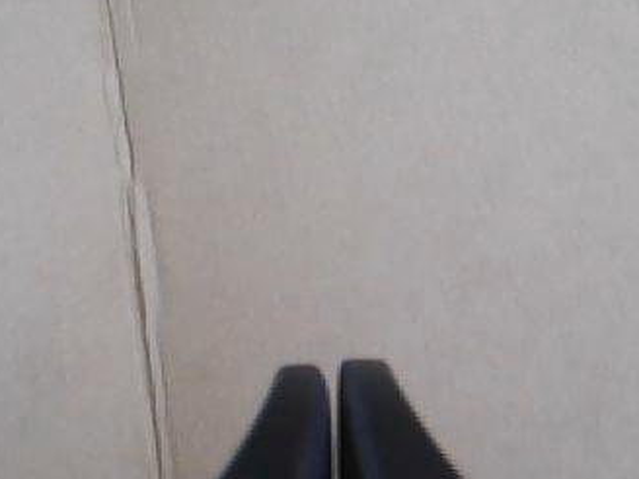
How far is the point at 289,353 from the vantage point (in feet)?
0.920

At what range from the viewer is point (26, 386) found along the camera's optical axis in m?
0.263

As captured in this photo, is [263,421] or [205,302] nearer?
[263,421]

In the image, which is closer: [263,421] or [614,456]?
[263,421]

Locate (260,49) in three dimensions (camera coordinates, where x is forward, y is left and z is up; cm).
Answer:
(30.3, 1.9, 6.0)

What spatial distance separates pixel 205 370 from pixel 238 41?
0.341 ft

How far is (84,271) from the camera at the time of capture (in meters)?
0.279

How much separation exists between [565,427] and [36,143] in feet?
0.569

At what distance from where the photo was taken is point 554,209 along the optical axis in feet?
0.952

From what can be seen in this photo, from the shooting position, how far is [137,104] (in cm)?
29.8

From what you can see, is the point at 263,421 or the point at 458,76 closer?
the point at 263,421

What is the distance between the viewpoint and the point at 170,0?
0.307 m

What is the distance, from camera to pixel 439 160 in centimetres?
29.4

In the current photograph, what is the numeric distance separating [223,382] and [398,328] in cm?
5.3

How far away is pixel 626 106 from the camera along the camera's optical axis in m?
0.298

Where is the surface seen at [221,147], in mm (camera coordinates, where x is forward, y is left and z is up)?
(295, 30, 29)

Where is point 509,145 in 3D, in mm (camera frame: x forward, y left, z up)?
(295, -58, 29)

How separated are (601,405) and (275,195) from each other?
0.112 m

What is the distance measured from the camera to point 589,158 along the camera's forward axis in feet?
0.964

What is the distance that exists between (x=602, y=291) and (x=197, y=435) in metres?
0.124

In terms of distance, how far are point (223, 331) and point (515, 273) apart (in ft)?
0.287
